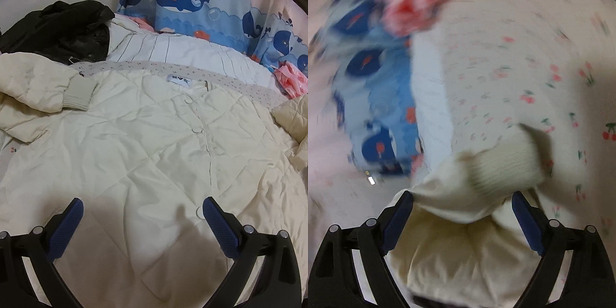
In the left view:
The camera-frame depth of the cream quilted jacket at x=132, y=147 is 7.1 inches.
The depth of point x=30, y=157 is 6.2 inches.
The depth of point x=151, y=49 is 17.8 inches.
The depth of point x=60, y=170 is 6.2 inches.
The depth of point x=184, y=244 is 4.8 inches.
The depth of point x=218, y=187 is 6.4 inches.
